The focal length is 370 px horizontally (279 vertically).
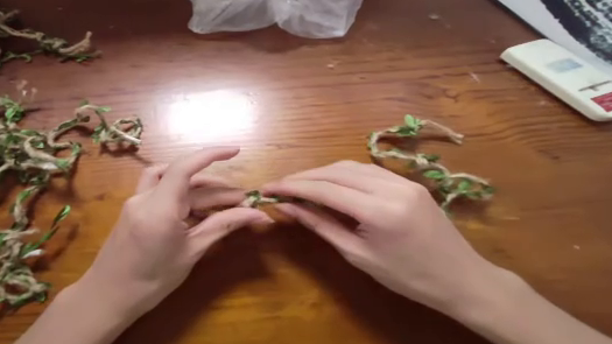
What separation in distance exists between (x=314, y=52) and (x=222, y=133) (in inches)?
6.71

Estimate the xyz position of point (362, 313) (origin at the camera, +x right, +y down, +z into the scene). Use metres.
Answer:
(0.031, 0.120, 0.300)

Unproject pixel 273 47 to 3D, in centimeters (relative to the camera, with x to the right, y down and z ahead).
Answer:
(-3.5, -18.8, 39.4)

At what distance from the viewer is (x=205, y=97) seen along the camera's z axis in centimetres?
34.8

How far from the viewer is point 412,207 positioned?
229 mm

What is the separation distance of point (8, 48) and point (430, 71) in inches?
19.01

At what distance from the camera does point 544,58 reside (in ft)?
1.31

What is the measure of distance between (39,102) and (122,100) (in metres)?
0.09

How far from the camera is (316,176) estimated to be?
0.26 metres

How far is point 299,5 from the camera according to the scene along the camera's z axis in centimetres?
36.2

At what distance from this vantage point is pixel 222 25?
38.0 centimetres

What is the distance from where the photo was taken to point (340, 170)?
263mm

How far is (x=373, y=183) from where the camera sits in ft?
0.80

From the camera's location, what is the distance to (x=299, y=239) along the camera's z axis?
309mm

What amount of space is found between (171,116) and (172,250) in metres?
0.18

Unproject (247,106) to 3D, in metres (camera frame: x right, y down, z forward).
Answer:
(-0.057, -0.084, 0.349)
